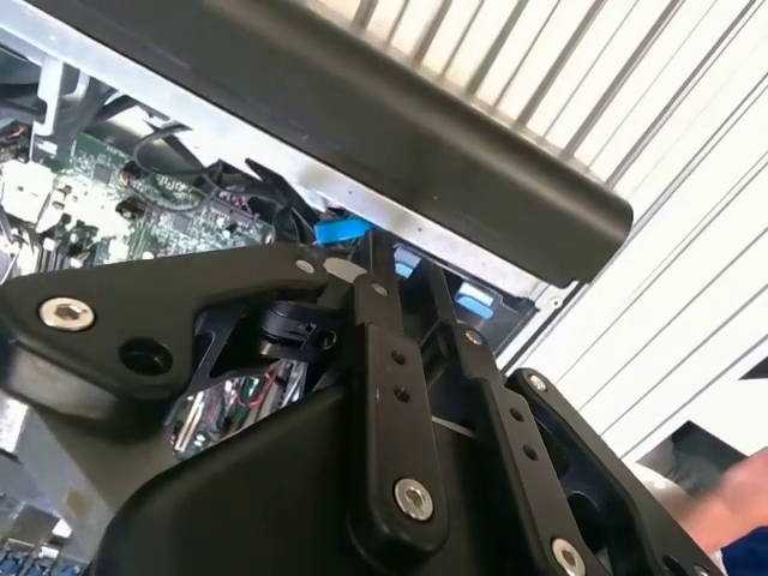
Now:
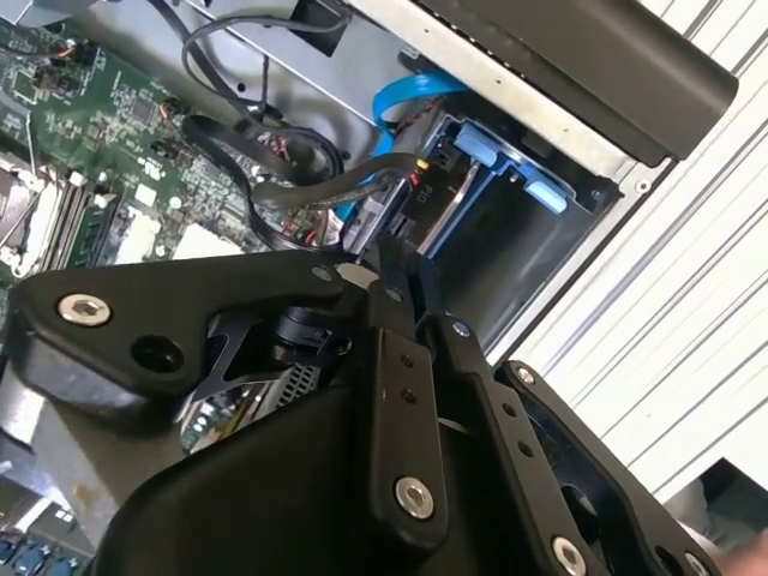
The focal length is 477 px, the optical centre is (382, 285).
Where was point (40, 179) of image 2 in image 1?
[14, 242]
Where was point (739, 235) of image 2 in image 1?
[682, 247]
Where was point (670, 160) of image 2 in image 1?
[577, 282]
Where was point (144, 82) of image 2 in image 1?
[101, 147]
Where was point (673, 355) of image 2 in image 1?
[626, 352]
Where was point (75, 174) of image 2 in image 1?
[47, 240]
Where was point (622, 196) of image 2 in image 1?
[538, 310]
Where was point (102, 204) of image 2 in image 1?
[78, 265]
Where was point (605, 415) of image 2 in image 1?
hidden
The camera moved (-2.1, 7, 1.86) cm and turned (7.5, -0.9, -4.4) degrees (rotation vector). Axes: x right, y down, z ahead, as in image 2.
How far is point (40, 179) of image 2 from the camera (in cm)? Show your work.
Same point in image 1: (14, 242)
Lens distortion: small
Corrected for the turn = (14, 242) rotated by (-7.5, 0.9, 4.4) degrees = (30, 277)
Shift in y = 277 - 179 = 98 px
Pixels from centre = 277 - 285 = -8 px
Depth = (focal length * move down - pixels from centre * move ahead) / shift = (477 * 7 - (-8) * 1.86) / 98 = (3339 - (-14.88)) / 98 = 3353.88 / 98 = 34.2 cm
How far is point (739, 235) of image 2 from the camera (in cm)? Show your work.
Same point in image 1: (682, 247)
Lens distortion: small
Corrected for the turn = (682, 247) rotated by (-7.5, 0.9, 4.4) degrees = (693, 333)
Shift in y = 333 - 235 = 98 px
Pixels from centre = 333 - 285 = 48 px
Depth = (focal length * move down - pixels from centre * move ahead) / shift = (477 * 7 - 48 * 1.86) / 98 = (3339 - 89.28) / 98 = 3249.72 / 98 = 33.2 cm
